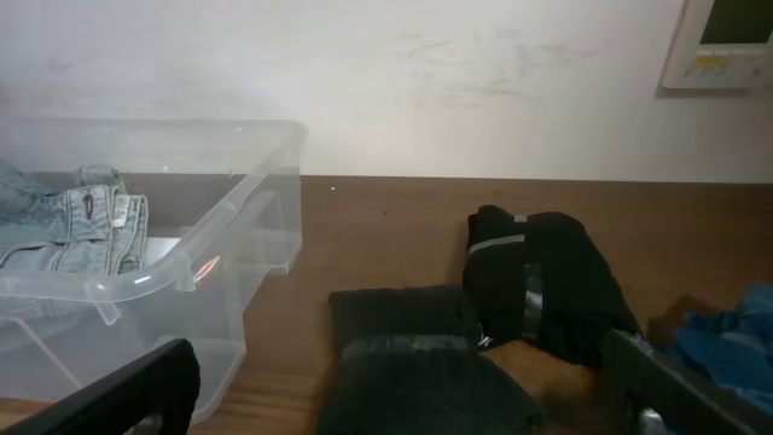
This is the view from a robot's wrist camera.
### my fingertips and the black garment at (423, 375), less than 40 centimetres apart? (Y/N)
Y.

